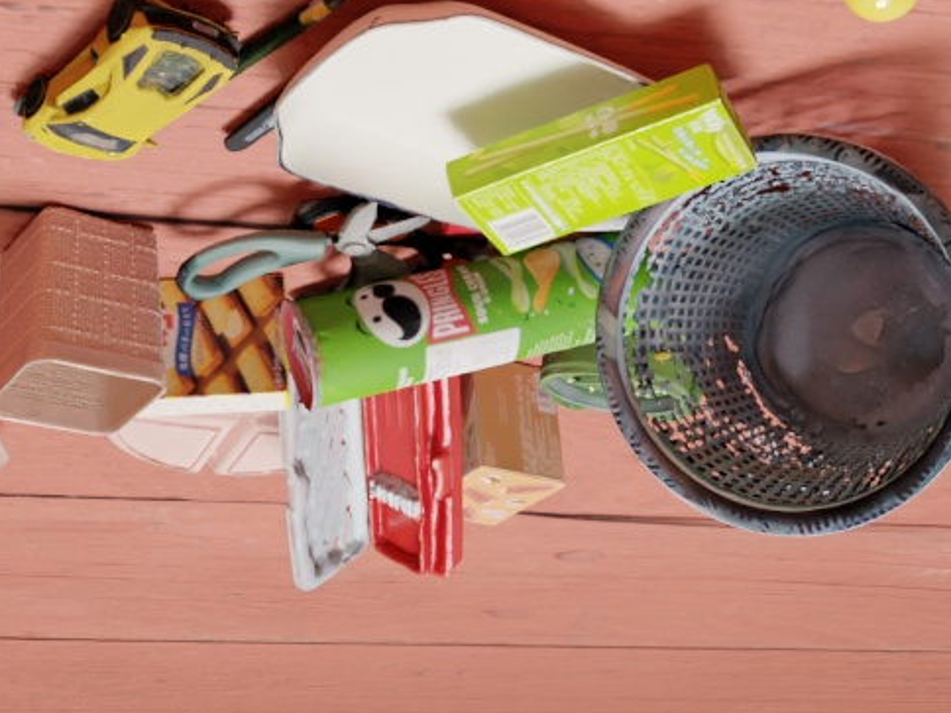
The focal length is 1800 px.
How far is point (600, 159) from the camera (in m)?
0.985
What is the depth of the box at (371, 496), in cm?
126.7
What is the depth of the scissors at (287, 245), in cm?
111.2
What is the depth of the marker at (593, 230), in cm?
111.1
